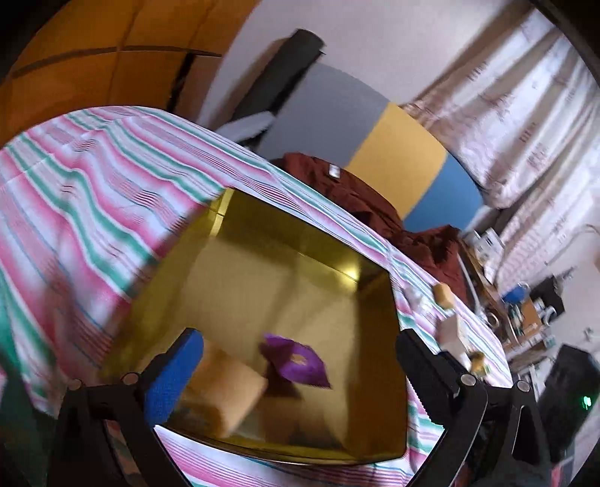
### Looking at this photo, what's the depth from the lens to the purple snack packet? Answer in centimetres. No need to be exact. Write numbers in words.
Eighteen centimetres

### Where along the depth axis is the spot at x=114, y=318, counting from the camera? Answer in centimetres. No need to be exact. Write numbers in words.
Sixteen centimetres

